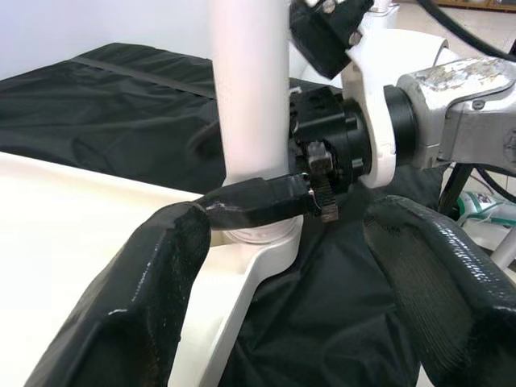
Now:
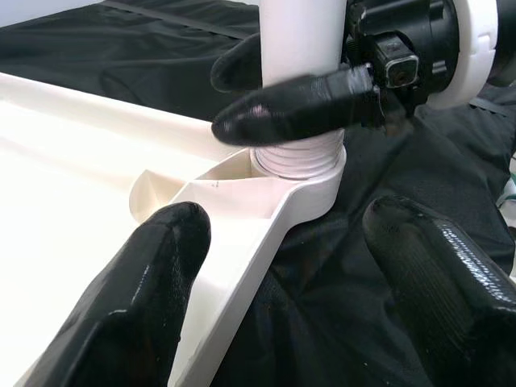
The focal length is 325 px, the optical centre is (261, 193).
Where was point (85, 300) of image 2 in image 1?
on the gripper
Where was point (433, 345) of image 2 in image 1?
on the gripper
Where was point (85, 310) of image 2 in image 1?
on the gripper
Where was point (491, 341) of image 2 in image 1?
on the gripper
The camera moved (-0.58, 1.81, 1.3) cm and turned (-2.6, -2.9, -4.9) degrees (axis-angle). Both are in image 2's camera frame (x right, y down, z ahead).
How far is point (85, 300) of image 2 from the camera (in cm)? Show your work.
In image 1: it moves with the camera, so can't triangulate
Depth ≈ 6.2 cm
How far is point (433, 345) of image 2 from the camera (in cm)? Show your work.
In image 1: it moves with the camera, so can't triangulate
Depth ≈ 6.6 cm
